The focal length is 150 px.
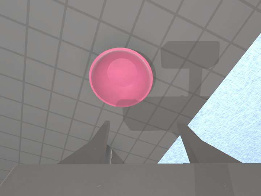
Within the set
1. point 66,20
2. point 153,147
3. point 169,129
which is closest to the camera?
point 66,20

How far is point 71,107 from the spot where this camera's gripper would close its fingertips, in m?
0.20

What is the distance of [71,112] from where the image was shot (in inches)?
11.77

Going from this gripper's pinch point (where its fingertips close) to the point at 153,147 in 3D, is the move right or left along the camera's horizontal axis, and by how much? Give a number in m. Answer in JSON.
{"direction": "right", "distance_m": 0.041}

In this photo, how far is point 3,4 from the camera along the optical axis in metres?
0.21

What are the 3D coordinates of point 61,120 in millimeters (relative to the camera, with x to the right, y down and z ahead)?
(-144, 45, 308)

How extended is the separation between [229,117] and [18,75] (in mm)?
1378

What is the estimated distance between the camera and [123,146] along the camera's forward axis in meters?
0.34

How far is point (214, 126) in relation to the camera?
1251 mm

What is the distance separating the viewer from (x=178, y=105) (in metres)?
0.29

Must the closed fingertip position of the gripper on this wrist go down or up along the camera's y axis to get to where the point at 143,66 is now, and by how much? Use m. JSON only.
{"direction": "up", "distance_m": 0.072}

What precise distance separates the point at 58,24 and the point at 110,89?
4.88 inches

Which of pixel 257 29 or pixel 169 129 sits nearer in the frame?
pixel 257 29

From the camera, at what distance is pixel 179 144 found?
135.9 cm

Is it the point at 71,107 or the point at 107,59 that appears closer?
the point at 107,59

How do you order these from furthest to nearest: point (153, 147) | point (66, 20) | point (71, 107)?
point (153, 147) > point (71, 107) > point (66, 20)

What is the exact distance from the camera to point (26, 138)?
336 millimetres

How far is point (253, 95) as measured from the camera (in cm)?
109.5

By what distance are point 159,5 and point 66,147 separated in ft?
1.12

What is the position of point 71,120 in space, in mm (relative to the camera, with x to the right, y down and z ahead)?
(-123, 47, 309)

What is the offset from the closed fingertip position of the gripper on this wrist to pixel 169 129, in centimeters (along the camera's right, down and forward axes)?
(7.1, 4.2, 17.4)

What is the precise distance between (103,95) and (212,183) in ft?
0.66

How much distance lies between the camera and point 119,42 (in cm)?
23.0

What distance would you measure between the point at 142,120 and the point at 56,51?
198 millimetres

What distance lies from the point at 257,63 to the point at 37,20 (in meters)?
1.24

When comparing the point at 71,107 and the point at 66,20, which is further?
the point at 71,107

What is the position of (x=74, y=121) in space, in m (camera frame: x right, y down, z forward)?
(-0.116, 0.048, 0.309)
